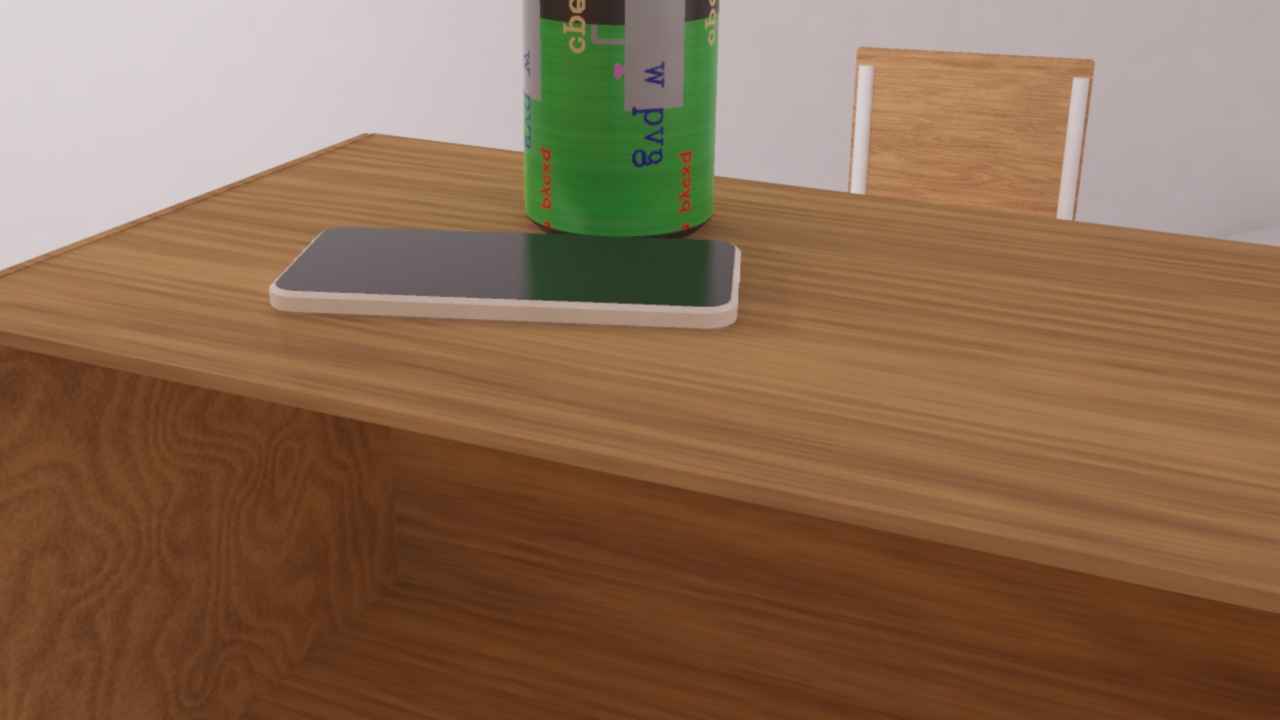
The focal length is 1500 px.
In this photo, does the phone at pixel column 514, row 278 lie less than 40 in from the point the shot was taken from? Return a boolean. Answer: true
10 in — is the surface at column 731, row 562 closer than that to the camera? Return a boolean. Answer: false
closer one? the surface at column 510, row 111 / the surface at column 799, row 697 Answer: the surface at column 799, row 697
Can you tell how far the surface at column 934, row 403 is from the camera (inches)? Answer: 17.0 in
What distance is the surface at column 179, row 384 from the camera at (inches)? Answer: 24.4 in
